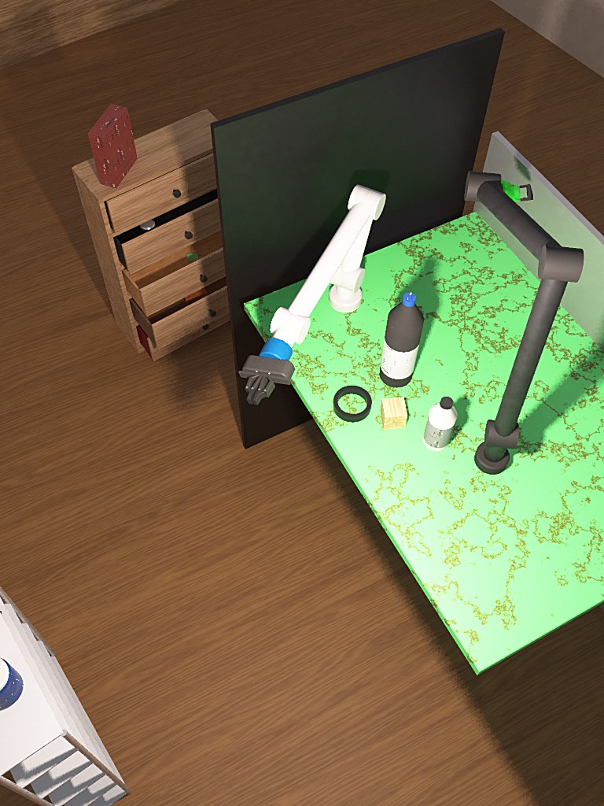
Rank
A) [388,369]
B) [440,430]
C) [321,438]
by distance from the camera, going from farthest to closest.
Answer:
[321,438], [388,369], [440,430]

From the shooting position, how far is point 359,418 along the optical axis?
208.0 cm

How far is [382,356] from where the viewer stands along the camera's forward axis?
209.7cm

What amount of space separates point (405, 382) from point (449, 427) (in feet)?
0.76

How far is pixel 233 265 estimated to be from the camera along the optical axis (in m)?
2.27

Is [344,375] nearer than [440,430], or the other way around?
[440,430]

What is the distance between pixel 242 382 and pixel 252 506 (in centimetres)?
50.0

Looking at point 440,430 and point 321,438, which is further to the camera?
point 321,438

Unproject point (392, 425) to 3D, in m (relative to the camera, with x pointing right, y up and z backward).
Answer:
(0.229, -0.057, -2.069)

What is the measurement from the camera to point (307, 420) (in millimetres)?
3178

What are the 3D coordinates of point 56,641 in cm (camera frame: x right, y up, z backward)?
(-81.1, -78.8, -270.8)

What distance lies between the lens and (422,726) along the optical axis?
257.4 cm

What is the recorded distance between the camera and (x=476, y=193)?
1762 millimetres

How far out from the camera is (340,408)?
2085 millimetres

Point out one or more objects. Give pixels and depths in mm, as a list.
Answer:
- bottle (440,424): 1946 mm

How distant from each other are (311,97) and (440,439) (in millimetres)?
875

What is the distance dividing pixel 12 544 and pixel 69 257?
4.475 feet

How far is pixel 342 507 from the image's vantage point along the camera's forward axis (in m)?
2.98
